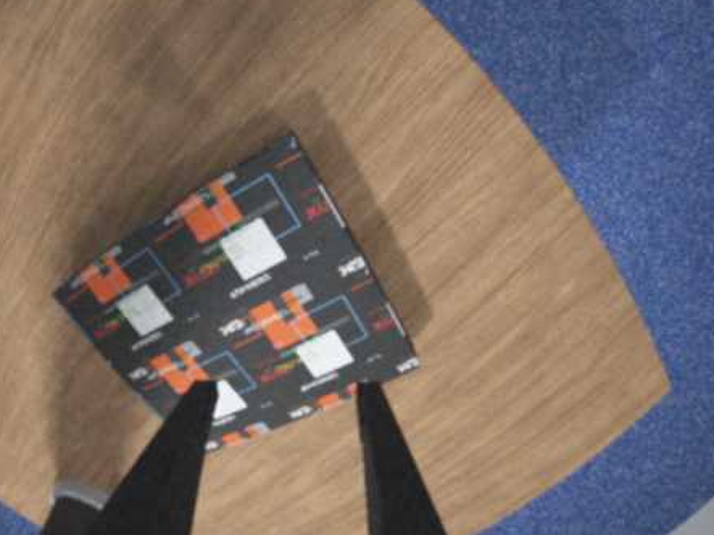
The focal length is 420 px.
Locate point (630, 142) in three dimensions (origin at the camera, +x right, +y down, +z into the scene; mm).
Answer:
(836, -367, 1054)

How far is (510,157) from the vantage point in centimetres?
25.6

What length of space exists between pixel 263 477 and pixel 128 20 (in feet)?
1.280

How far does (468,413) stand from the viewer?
1.145 feet

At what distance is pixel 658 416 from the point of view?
1.654 m

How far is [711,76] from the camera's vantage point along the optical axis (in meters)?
0.979

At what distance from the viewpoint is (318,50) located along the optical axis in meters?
0.217

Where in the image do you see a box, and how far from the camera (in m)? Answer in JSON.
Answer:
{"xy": [244, 300], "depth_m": 0.244}

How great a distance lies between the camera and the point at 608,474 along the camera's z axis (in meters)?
1.804

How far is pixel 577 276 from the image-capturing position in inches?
11.88

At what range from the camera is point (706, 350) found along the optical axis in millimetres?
1513

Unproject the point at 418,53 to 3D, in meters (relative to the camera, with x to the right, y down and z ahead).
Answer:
(0.038, -0.124, 0.224)
